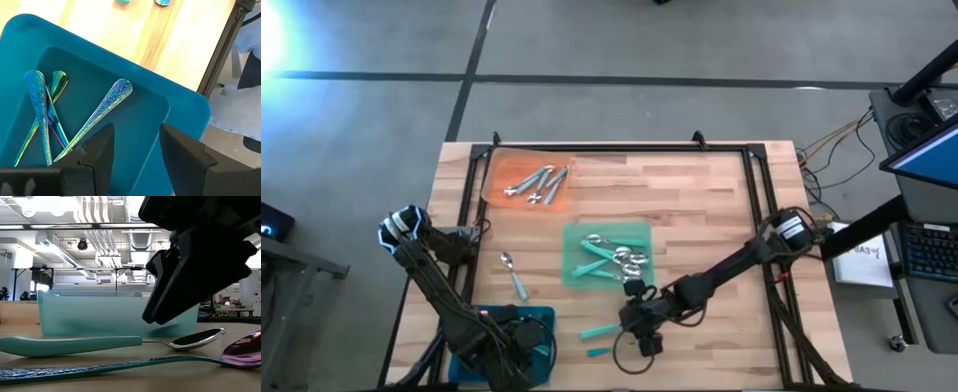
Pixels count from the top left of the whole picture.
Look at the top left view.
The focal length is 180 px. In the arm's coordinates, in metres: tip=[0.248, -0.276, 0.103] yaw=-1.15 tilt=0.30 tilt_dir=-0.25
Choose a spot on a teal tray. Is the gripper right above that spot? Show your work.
Teal tray: pixel (6, 54)
Spot straight below the gripper: (115, 107)
Offset right in the picture ≈ -0.094 m
Offset up in the picture ≈ 0.053 m
Picture right, in the arm's axes = (cos(yaw), sin(yaw)) = (cos(-1.15), sin(-1.15)) = (0.408, -0.913)
Picture up, in the arm's axes = (-sin(yaw), cos(yaw)) = (0.913, 0.408)
Move = offset right × picture right + offset up × picture up = -0.094 × (0.408, -0.913) + 0.053 × (0.913, 0.408) = (0.010, 0.107) m
New position = tip + move = (0.248, -0.276) + (0.010, 0.107) = (0.258, -0.169) m
Length of the move = √(0.010² + 0.107²) = 0.107 m
Lined up (within 0.02 m)? 0.107 ≥ 0.02, so no
